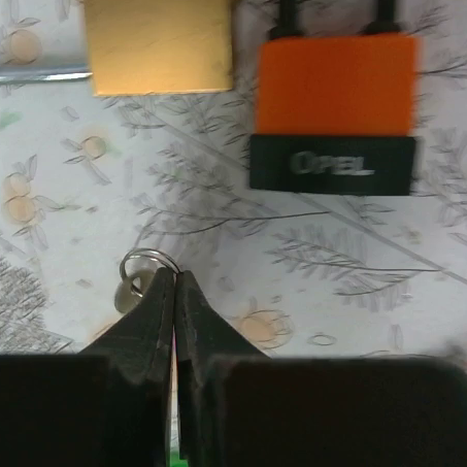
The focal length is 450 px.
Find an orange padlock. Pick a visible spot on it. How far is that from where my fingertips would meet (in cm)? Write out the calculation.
Where the fingertips would meet: at (176, 279), depth ~ 14.9 cm
Orange padlock: at (333, 146), depth ~ 11.8 cm
Forward = object depth - fingertip depth = 11.8 - 14.9 = -3.1 cm
Right of the fingertips ~ 4.2 cm
Down from the fingertips ~ -3.9 cm
Straight-line distance = sqrt(forward**2 + right**2 + down**2) = sqrt((-3.1)**2 + 4.2**2 + (-3.9)**2) = 6.5 cm
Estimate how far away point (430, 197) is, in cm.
13.7
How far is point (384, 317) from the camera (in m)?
0.152
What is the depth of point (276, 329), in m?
0.163
